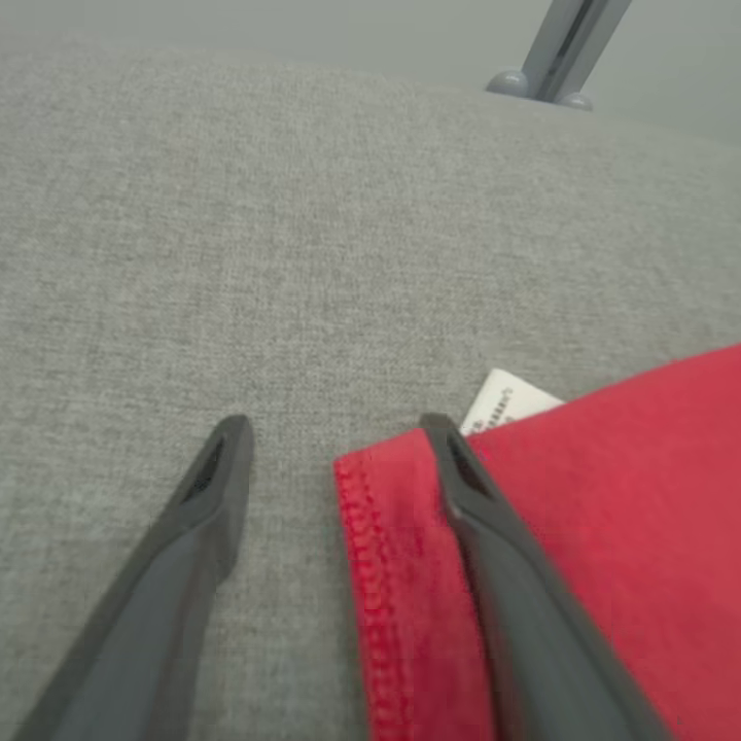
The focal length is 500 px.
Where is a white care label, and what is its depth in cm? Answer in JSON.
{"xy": [507, 402], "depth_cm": 11.6}
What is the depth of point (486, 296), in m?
0.135
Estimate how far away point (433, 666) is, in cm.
7.6
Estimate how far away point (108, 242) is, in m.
0.120
